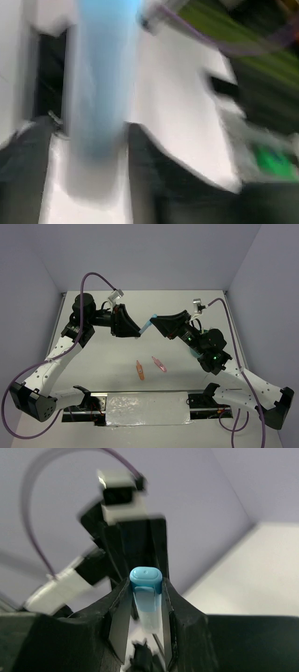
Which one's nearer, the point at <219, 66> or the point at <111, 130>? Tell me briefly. It looks like the point at <111, 130> is nearer.
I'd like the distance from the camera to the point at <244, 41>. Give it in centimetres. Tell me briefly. 368.0 cm.
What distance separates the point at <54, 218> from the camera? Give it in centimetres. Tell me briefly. 53.1 cm, roughly.
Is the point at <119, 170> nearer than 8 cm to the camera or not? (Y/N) N
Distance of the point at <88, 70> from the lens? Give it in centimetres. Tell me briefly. That's 14.1 cm.
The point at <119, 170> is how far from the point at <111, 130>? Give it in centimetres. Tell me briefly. My estimate is 2.1 cm.
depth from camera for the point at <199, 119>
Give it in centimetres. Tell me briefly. Approximately 88.9 cm.
